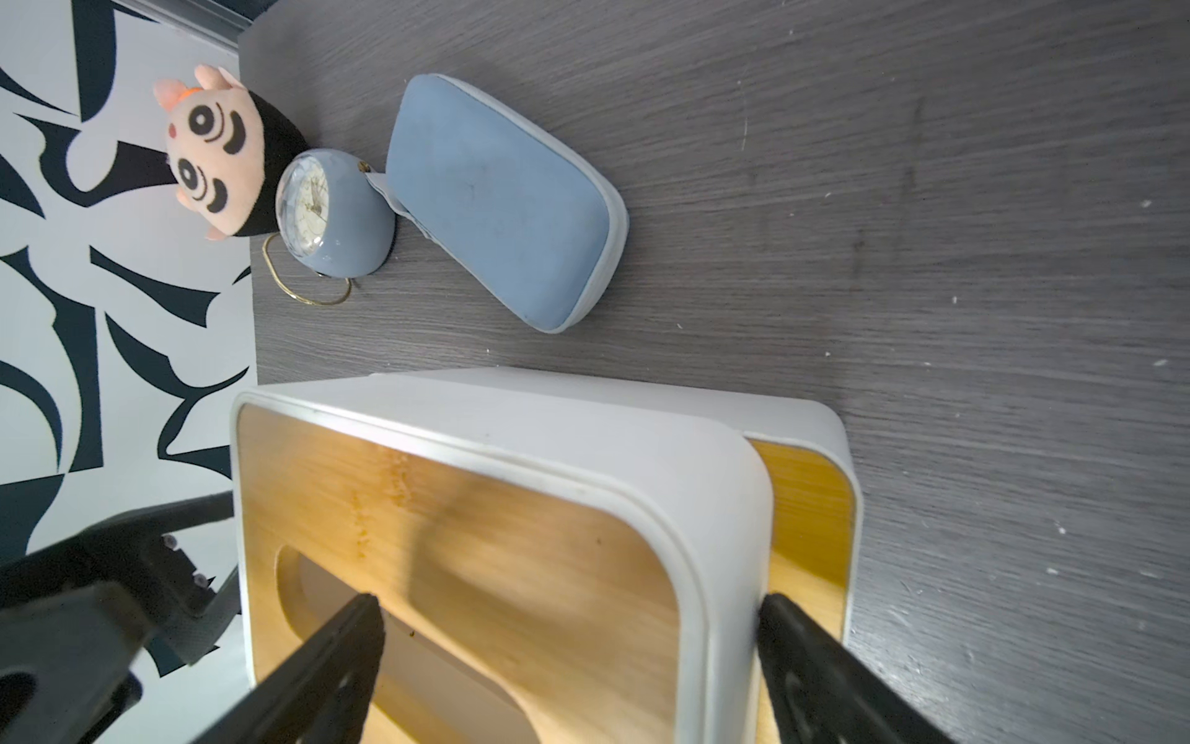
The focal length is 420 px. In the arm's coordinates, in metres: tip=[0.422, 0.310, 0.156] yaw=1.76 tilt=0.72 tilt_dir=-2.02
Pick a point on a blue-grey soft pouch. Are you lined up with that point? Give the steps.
Blue-grey soft pouch: pixel (498, 192)
Going straight down, the gripper lands at: (735, 471)
Gap right in the picture: about -0.113 m
Gap up in the picture: about 0.134 m
Picture right, in the arm's axes = (cos(yaw), sin(yaw)) = (cos(1.76), sin(1.76)) = (-0.188, 0.982)
Picture up, in the arm's axes = (-sin(yaw), cos(yaw)) = (-0.982, -0.188)
Move = gap right * picture right + gap up * picture up = -0.113 * (-0.188, 0.982) + 0.134 * (-0.982, -0.188) = (-0.110, -0.136) m
Goal = tip + move = (0.422, 0.310) + (-0.110, -0.136) = (0.312, 0.174) m
Length of the move = sqrt((-0.110)^2 + (-0.136)^2) = 0.175 m
Lined up (within 0.02 m)? 0.175 >= 0.02, so no
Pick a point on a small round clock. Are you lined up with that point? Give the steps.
Small round clock: pixel (336, 221)
Going straight down, the gripper lands at: (735, 471)
Gap right in the picture: about -0.258 m
Gap up in the picture: about 0.140 m
Picture right, in the arm's axes = (cos(yaw), sin(yaw)) = (cos(1.76), sin(1.76)) = (-0.188, 0.982)
Picture up, in the arm's axes = (-sin(yaw), cos(yaw)) = (-0.982, -0.188)
Move = gap right * picture right + gap up * picture up = -0.258 * (-0.188, 0.982) + 0.140 * (-0.982, -0.188) = (-0.089, -0.280) m
Goal = tip + move = (0.422, 0.310) + (-0.089, -0.280) = (0.333, 0.030) m
Length of the move = sqrt((-0.089)^2 + (-0.280)^2) = 0.294 m
Lined up (within 0.02 m)? 0.294 >= 0.02, so no
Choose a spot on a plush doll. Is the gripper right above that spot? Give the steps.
Plush doll: pixel (233, 141)
Going straight down, the gripper lands at: (735, 471)
Gap right in the picture: about -0.361 m
Gap up in the picture: about 0.209 m
Picture right, in the arm's axes = (cos(yaw), sin(yaw)) = (cos(1.76), sin(1.76)) = (-0.188, 0.982)
Picture up, in the arm's axes = (-sin(yaw), cos(yaw)) = (-0.982, -0.188)
Move = gap right * picture right + gap up * picture up = -0.361 * (-0.188, 0.982) + 0.209 * (-0.982, -0.188) = (-0.137, -0.394) m
Goal = tip + move = (0.422, 0.310) + (-0.137, -0.394) = (0.285, -0.084) m
Length of the move = sqrt((-0.137)^2 + (-0.394)^2) = 0.417 m
Lined up (within 0.02 m)? 0.417 >= 0.02, so no
